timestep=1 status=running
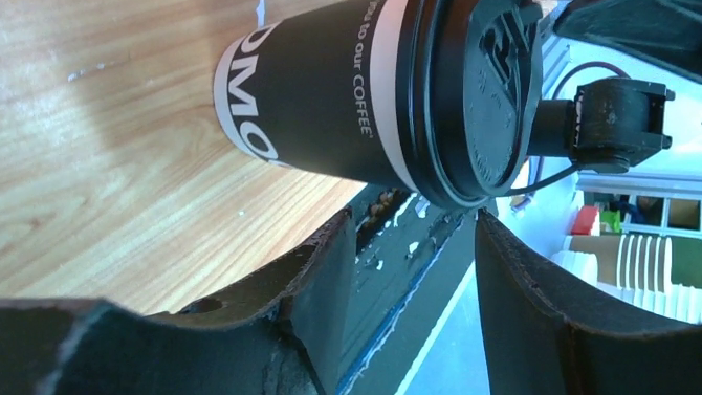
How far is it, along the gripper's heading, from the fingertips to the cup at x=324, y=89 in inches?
1.2 inches
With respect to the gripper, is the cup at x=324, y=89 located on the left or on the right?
left
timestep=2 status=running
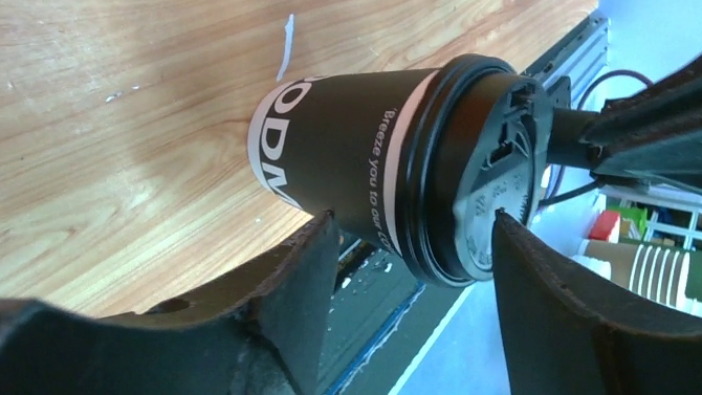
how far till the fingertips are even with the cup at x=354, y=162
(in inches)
0.7 inches
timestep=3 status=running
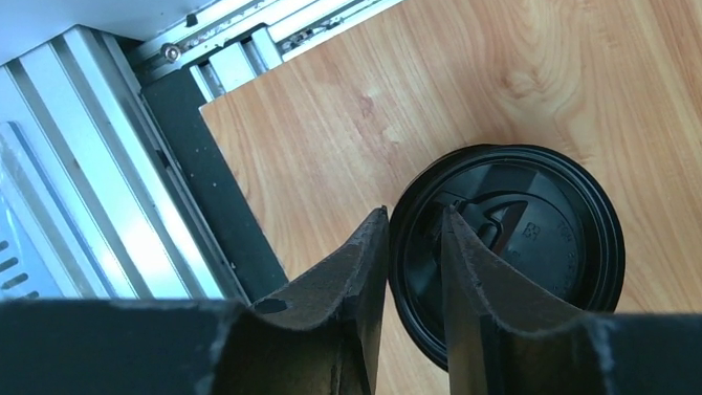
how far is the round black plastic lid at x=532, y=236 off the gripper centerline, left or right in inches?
1.7 inches to the right
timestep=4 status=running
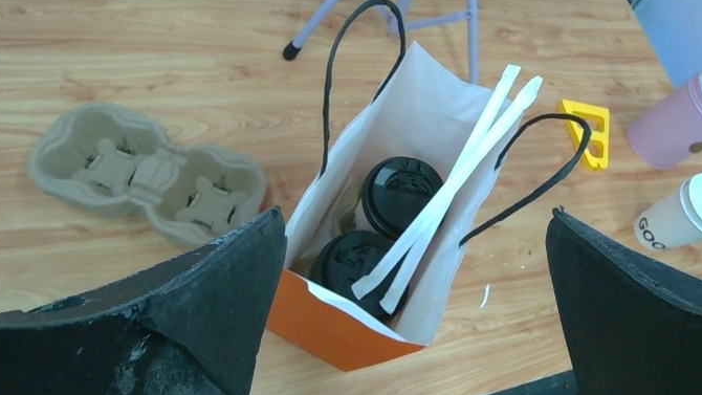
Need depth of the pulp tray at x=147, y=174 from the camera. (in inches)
17.6 inches
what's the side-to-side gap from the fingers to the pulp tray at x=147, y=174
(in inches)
10.6 inches to the left
